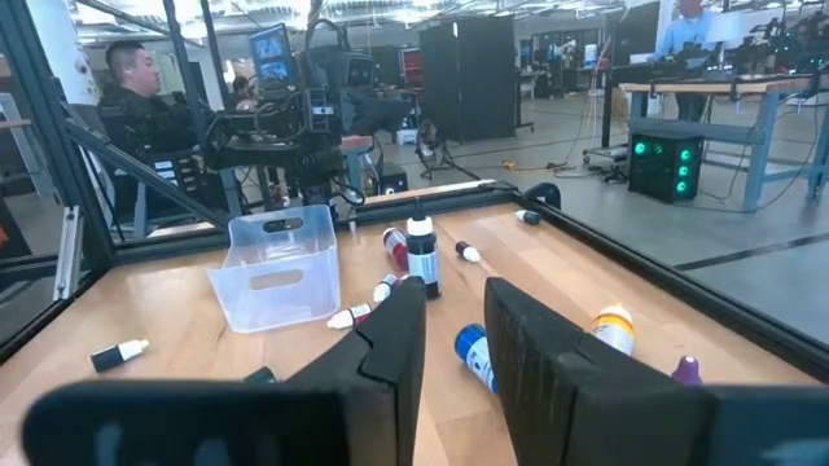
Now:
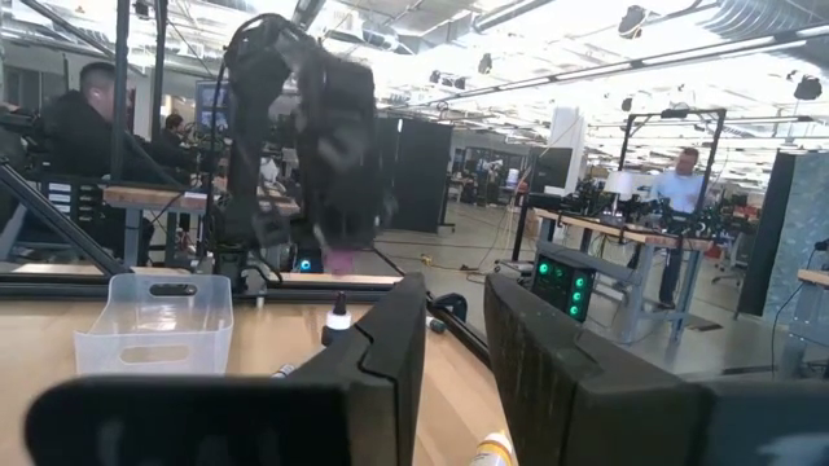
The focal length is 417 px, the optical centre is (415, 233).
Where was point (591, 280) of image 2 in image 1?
[699, 149]
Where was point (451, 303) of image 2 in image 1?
[542, 194]
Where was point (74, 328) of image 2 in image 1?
[207, 268]
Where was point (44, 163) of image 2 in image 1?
[146, 146]
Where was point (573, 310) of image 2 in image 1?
[680, 186]
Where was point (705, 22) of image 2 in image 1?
out of view
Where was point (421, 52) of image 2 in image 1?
out of view
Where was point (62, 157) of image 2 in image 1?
[156, 137]
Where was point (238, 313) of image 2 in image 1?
[338, 237]
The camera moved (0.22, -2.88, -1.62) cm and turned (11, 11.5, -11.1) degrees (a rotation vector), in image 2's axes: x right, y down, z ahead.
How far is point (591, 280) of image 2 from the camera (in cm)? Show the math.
Same point in image 1: (699, 149)
Lens distortion: small
Corrected for the turn = (699, 149) rotated by (-11, -11.5, 11.1) degrees = (591, 277)
Parallax in y = 277 - 280 = -3 px, too small to triangulate
Estimated depth ≈ 347.7 cm
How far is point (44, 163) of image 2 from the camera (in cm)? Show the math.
Same point in image 1: (146, 146)
Lens distortion: small
Corrected for the turn = (146, 146) rotated by (-11, -11.5, 11.1) degrees = (40, 155)
Parallax in y = 155 - 163 = -8 px, too small to triangulate
Estimated depth ≈ 170.9 cm
